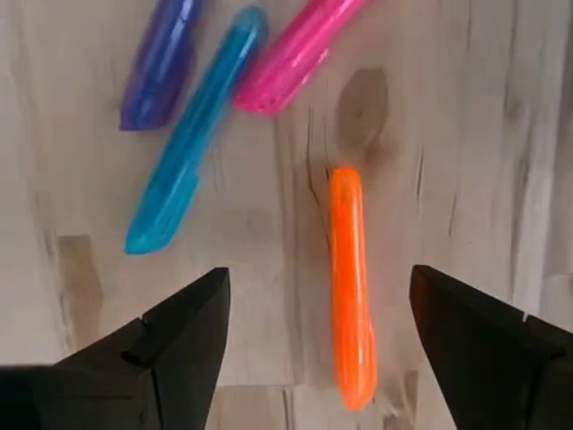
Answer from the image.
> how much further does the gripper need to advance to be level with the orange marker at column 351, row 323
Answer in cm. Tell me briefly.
1.7 centimetres forward.
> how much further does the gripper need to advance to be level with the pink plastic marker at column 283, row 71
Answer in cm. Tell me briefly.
3.1 centimetres forward.
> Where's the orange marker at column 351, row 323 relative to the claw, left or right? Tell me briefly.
Right, as far as I can tell.
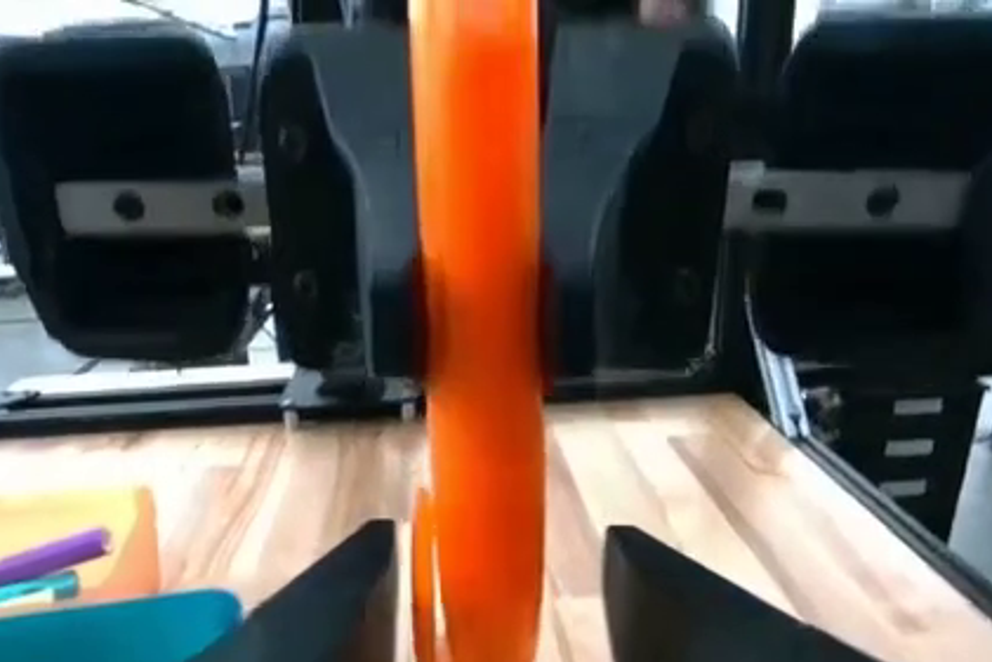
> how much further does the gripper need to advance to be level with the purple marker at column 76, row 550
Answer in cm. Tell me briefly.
29.9 centimetres forward.
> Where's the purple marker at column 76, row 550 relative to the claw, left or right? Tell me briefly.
Left, as far as I can tell.
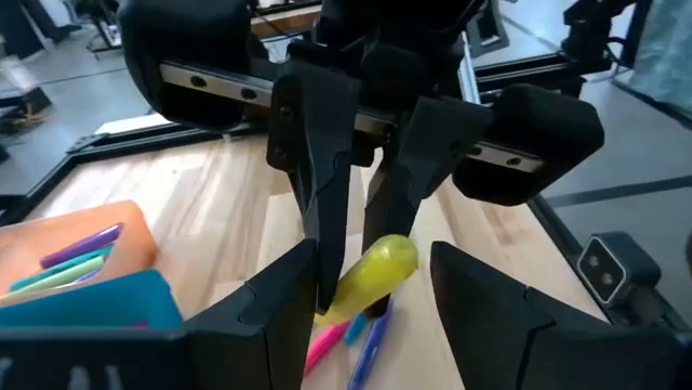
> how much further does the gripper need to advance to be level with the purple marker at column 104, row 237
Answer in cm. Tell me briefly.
28.8 centimetres forward.
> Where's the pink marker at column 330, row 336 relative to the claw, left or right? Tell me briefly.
Left, as far as I can tell.
